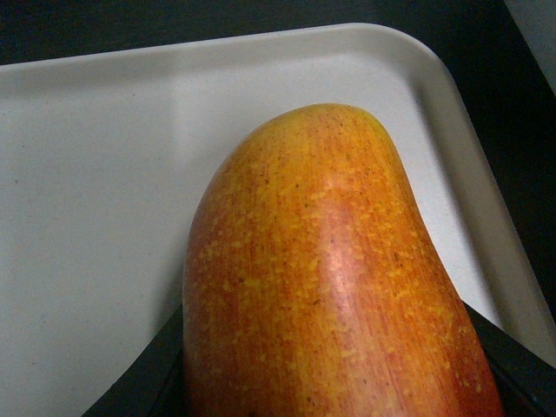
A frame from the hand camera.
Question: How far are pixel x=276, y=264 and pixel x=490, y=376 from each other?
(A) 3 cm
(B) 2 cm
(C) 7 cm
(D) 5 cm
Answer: D

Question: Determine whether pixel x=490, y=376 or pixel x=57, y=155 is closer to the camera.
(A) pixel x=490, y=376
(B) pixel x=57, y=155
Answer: A

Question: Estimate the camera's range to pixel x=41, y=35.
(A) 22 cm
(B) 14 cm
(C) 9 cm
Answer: B

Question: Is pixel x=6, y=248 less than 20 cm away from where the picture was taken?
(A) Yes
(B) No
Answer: A

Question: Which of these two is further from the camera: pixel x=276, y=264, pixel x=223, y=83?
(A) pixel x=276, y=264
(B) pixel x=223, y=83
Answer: B

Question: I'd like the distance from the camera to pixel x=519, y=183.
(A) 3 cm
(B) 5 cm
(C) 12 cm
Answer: C

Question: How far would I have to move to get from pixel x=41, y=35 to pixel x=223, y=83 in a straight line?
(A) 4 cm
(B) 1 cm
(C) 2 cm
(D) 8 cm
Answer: D

